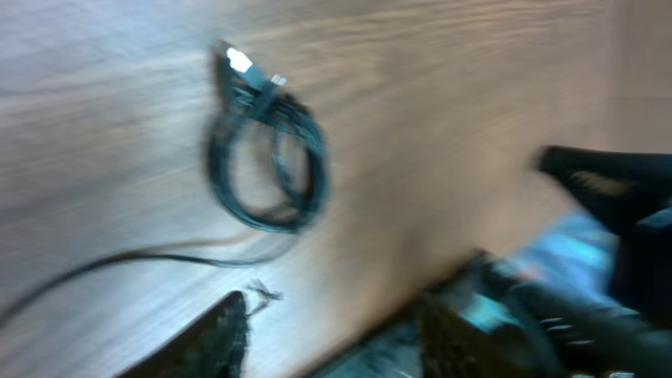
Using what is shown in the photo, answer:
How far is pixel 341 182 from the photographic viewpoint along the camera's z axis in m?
0.372

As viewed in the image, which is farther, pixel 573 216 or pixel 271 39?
pixel 573 216

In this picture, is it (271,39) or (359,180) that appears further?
(359,180)

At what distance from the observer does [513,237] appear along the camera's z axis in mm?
583

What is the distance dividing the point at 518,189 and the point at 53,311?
0.601 m

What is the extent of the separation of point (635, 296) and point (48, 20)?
1.318ft

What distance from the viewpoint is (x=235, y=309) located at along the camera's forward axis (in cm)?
8.4

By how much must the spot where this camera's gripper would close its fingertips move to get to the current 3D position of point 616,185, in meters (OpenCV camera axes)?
(0.169, -0.036, 0.108)

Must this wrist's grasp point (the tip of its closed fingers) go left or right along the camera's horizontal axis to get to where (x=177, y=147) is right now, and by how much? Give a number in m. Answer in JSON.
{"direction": "left", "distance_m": 0.130}

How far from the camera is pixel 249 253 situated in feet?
1.101

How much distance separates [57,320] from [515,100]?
584 mm

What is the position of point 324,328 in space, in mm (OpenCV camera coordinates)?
(-14, 166, 409)

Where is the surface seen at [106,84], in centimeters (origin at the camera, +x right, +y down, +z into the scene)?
(-16.8, -7.6, 24.6)

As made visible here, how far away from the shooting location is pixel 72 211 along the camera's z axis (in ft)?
0.829

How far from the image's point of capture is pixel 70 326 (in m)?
0.270

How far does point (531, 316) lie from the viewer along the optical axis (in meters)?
0.160

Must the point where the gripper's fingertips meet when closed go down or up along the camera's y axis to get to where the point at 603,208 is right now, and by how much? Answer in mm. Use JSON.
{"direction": "up", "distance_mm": 22}

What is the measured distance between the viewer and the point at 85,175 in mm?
252

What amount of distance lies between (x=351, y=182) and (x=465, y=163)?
190mm

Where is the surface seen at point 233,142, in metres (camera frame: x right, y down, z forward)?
(-0.092, -0.042, 0.303)

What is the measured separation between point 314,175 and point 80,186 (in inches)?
7.67

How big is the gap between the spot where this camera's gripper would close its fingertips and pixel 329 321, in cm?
33.8

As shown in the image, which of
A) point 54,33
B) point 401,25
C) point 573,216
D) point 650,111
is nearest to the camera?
point 54,33

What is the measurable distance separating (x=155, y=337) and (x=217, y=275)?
2.94 inches

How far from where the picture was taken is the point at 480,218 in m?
0.519

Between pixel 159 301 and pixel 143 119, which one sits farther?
pixel 159 301

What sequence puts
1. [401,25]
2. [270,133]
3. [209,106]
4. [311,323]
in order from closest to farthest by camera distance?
1. [209,106]
2. [270,133]
3. [401,25]
4. [311,323]
